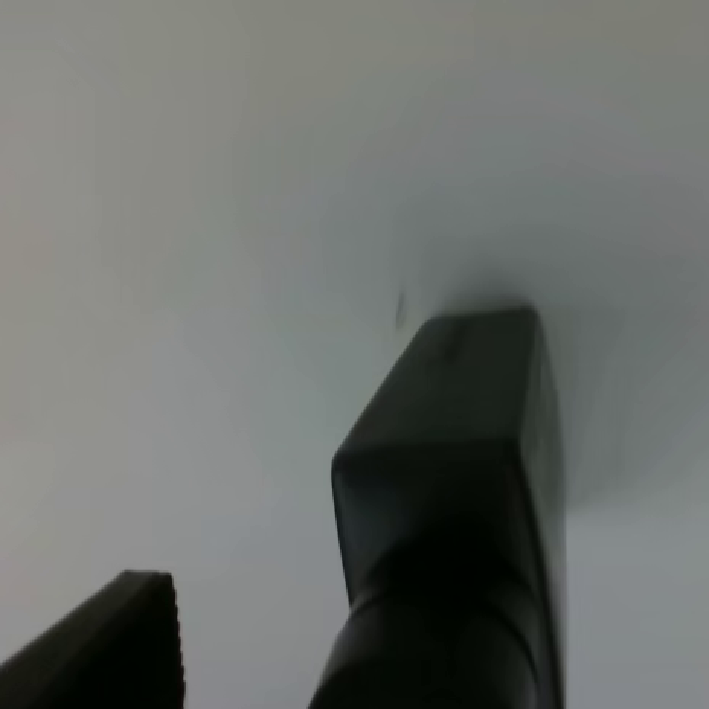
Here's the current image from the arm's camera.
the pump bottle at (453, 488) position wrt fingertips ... Left 0.1 inches / up 0.1 inches / forward 1.0 inches
